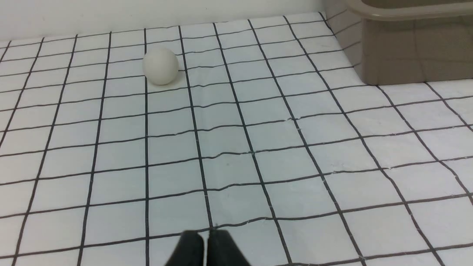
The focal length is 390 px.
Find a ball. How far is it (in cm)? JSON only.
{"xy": [161, 64], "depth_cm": 42.3}
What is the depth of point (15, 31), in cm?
54.3
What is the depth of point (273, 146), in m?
0.348
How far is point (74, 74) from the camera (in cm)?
46.7
